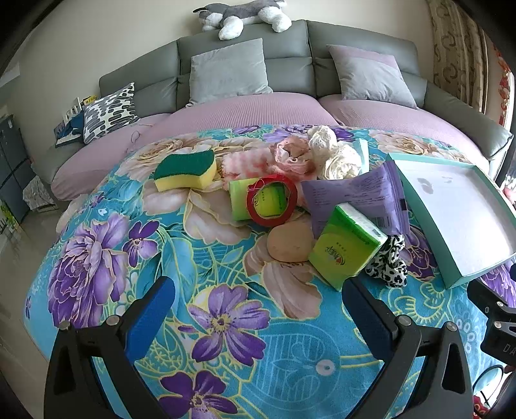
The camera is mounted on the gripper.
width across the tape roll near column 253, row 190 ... 5.5 centimetres
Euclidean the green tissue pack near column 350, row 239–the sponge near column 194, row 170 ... 23.1 centimetres
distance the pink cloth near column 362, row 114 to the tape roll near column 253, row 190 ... 58.8 centimetres
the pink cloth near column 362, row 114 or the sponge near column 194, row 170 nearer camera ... the sponge
